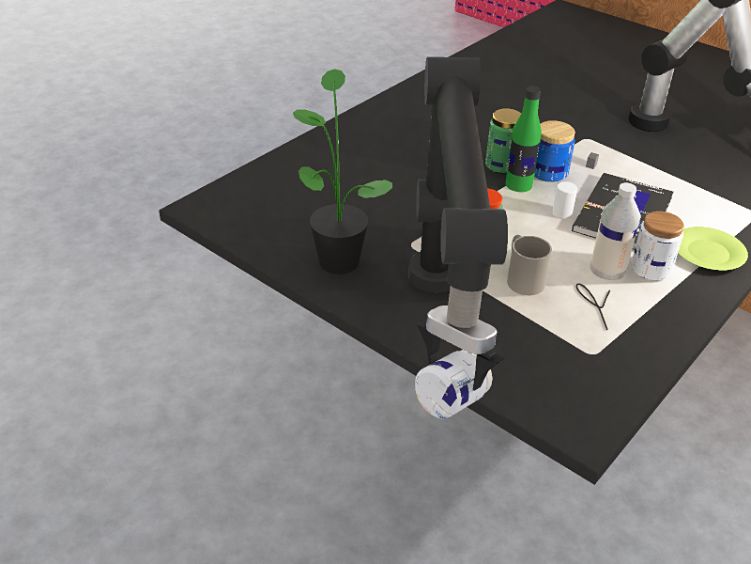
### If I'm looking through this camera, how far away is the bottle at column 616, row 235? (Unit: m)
1.59

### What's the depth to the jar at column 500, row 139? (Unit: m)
1.89

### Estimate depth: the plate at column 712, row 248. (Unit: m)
1.74

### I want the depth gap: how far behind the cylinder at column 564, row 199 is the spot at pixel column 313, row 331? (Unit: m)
0.95

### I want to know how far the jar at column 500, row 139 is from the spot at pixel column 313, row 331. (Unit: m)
1.08

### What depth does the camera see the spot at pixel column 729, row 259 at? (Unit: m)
1.71

